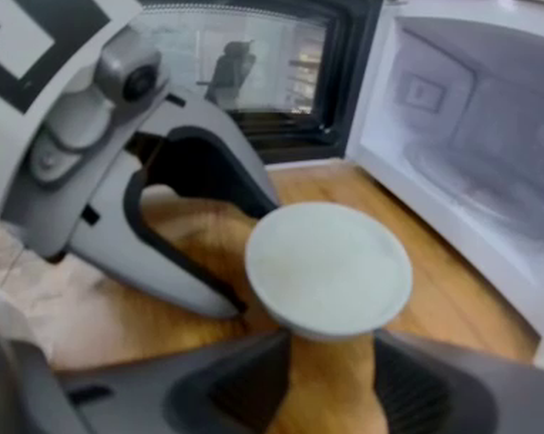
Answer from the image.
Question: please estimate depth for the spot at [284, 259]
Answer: Approx. 0.126 m.

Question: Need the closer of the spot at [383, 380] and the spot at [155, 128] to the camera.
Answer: The spot at [383, 380].

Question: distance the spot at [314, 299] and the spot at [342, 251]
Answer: Approx. 0.037 m.

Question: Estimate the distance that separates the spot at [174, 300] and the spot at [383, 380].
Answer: Approx. 0.104 m.

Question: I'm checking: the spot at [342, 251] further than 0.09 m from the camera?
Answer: Yes.

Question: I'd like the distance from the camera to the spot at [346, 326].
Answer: Approx. 0.094 m.

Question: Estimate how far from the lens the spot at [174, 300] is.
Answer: Approx. 0.102 m.

